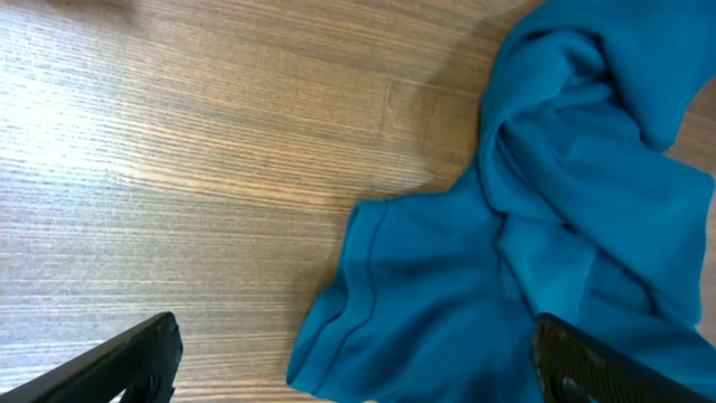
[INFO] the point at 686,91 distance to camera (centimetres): 31.1
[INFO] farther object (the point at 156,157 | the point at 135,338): point at 156,157
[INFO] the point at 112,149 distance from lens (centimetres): 20.8
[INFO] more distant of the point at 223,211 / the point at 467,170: point at 467,170
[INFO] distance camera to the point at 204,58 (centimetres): 22.0
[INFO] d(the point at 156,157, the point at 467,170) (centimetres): 21.5
